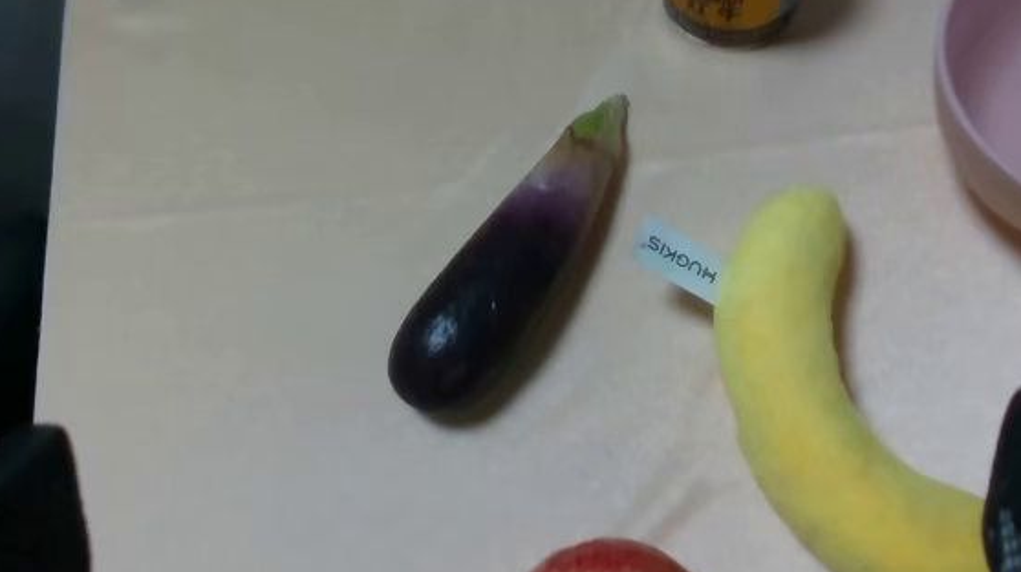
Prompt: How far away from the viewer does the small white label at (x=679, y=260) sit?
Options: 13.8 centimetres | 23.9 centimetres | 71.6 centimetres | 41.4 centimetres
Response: 41.4 centimetres

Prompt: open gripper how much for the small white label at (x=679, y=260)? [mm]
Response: 18 millimetres

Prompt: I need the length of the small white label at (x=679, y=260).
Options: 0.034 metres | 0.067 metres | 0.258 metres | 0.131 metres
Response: 0.034 metres

